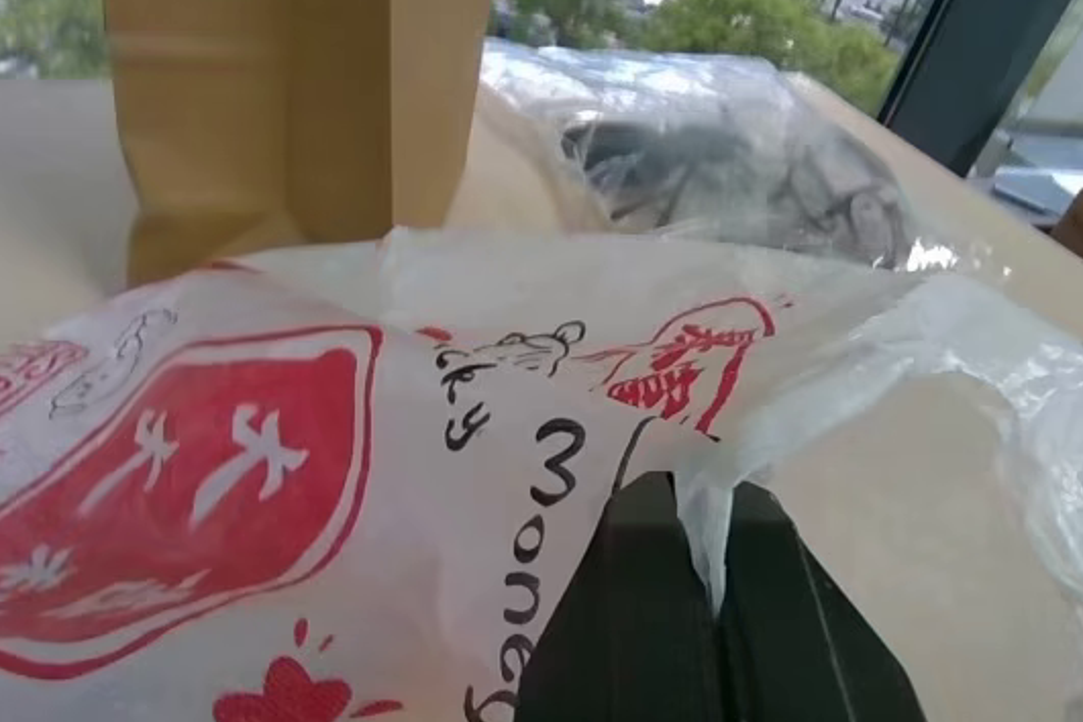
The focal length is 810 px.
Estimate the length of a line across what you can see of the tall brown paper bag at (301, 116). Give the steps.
Actual size ≈ 12.4 cm
Edges: (119, 116), (470, 116)
Size in the image = 470 − 119 = 351 px
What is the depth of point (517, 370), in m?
0.124
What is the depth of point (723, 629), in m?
0.067
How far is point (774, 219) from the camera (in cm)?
42.5
